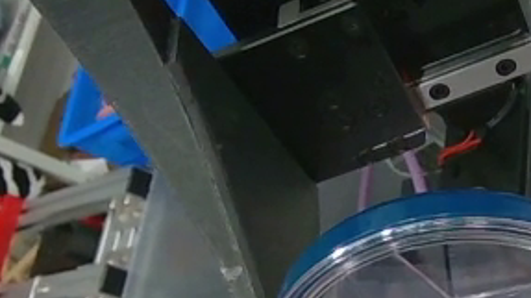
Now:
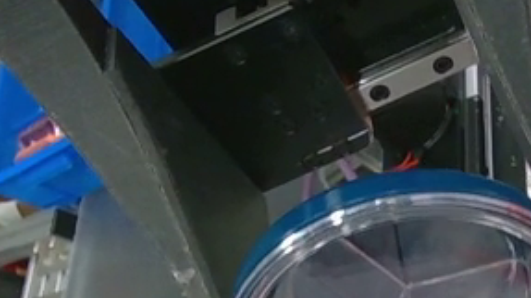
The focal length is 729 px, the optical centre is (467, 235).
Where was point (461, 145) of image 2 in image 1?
[525, 127]
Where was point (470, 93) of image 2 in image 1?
out of view
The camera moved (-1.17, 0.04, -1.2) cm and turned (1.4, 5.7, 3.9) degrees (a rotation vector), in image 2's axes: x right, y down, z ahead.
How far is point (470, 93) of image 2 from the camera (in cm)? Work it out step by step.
Same point in image 1: out of view, so can't triangulate
Depth ≈ 55.6 cm
